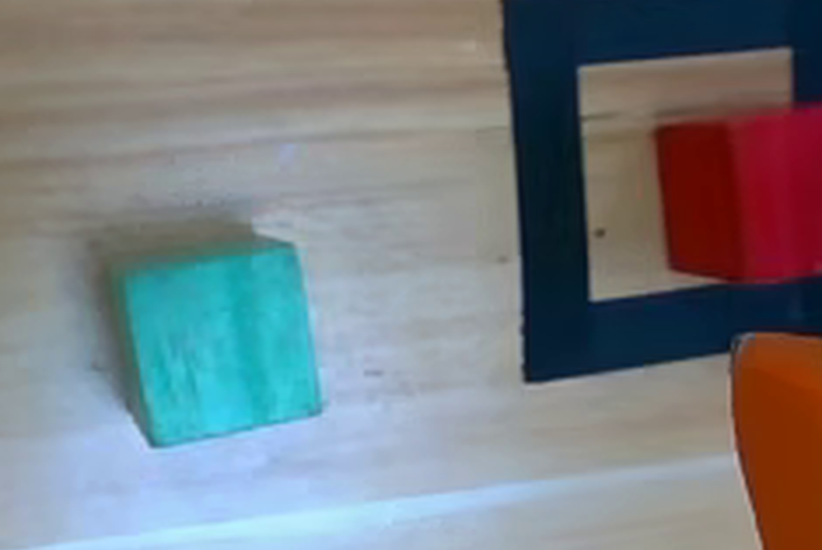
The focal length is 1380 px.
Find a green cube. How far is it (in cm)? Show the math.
Location: (215, 345)
Opposite edges: (201, 252), (235, 431)
Span in the image = √((235 − 201)² + (431 − 252)²) = 182 px
Real span ≈ 4.1 cm
Depth = focal length × real span ÷ span in the image = 1380 × 4.1 ÷ 182 = 31.1 cm
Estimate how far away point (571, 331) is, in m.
0.372
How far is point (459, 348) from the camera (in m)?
0.367
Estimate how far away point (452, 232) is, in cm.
36.3
